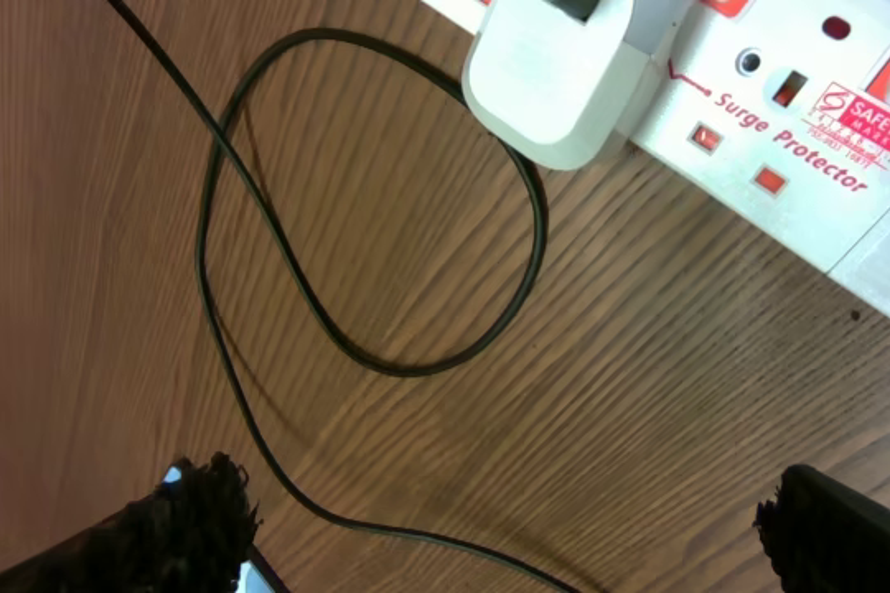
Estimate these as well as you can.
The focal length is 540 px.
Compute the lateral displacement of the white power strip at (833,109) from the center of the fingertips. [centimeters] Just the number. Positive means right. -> 8.2
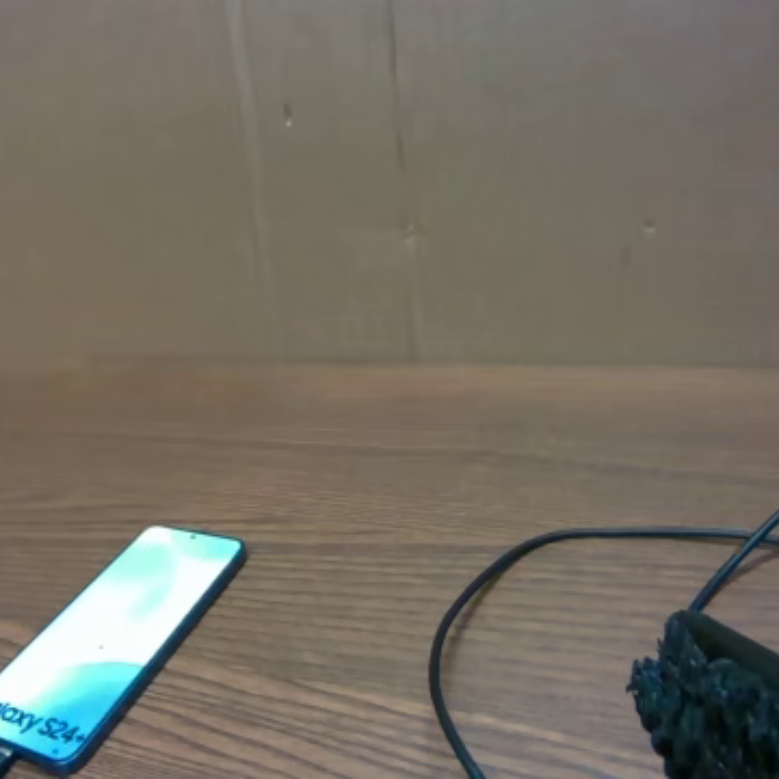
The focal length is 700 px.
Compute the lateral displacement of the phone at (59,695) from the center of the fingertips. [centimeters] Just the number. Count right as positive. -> -12.5
